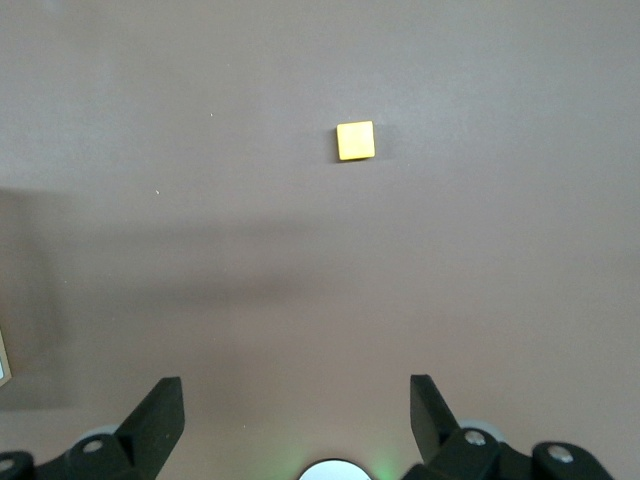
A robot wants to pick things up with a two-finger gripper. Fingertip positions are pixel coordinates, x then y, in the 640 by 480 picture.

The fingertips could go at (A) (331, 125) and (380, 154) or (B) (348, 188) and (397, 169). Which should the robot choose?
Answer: A

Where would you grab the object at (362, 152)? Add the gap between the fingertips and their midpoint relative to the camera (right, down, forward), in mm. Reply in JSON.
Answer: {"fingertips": [[331, 144], [377, 139]], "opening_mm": 70, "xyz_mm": [48, -150, 584]}

